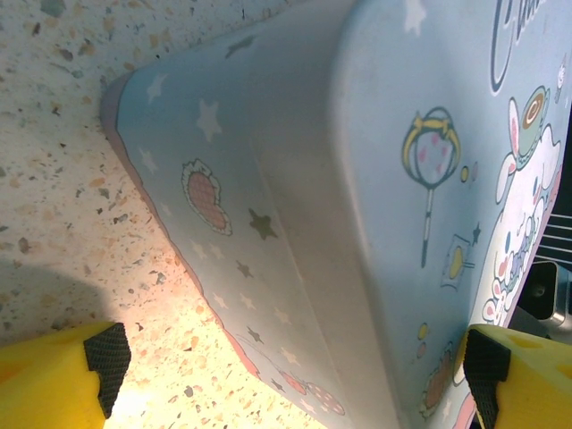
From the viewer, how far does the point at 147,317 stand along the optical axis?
10.5cm

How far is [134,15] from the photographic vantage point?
89 millimetres

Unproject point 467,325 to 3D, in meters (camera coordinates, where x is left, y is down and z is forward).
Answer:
(-0.046, 0.028, 0.088)

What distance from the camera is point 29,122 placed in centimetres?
7.7

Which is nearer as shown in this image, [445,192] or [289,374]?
[445,192]

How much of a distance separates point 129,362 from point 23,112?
0.068 metres

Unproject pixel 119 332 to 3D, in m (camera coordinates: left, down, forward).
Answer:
(0.044, 0.031, 0.091)

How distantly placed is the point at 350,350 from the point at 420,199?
0.032 m

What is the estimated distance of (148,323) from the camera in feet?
0.347

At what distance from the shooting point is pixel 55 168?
0.082 meters

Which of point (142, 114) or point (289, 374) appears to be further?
point (289, 374)

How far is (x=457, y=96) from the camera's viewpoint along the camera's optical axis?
2.21 inches

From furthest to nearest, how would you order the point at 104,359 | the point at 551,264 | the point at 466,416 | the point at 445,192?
the point at 551,264 > the point at 466,416 > the point at 104,359 > the point at 445,192

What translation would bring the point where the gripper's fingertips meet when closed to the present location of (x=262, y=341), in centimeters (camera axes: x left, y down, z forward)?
(0.8, 0.3, 0.8)

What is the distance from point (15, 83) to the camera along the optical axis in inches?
2.93

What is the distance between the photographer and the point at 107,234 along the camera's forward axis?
9.3 cm

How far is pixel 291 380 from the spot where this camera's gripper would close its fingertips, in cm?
1.9

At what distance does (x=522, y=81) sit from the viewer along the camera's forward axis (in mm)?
83

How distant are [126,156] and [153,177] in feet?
0.038

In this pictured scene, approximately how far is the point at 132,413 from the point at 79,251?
2.17 inches

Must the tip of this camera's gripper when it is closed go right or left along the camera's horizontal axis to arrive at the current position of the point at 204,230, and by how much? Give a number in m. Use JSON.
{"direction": "left", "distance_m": 0.020}

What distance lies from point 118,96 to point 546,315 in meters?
0.263

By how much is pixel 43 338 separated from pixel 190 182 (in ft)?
0.170

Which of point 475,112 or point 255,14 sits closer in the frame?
point 475,112

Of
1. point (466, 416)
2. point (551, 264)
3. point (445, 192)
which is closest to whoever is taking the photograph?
point (445, 192)

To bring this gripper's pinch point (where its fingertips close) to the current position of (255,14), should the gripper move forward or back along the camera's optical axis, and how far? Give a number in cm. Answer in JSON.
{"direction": "forward", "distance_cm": 2.4}

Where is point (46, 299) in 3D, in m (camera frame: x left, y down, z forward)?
(0.059, 0.021, 0.085)
